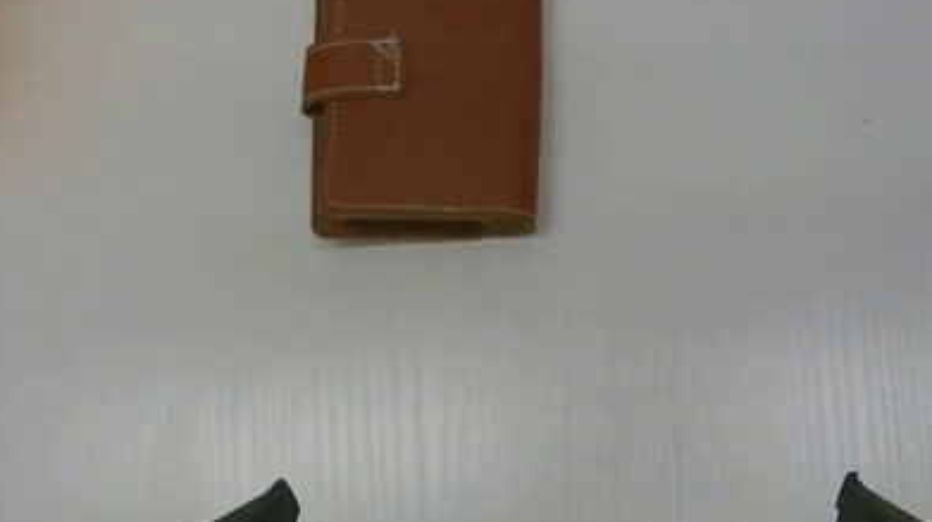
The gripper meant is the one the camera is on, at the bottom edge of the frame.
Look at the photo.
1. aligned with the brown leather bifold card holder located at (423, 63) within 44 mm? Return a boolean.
false
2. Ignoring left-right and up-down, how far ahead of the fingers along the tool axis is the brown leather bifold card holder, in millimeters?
205 mm
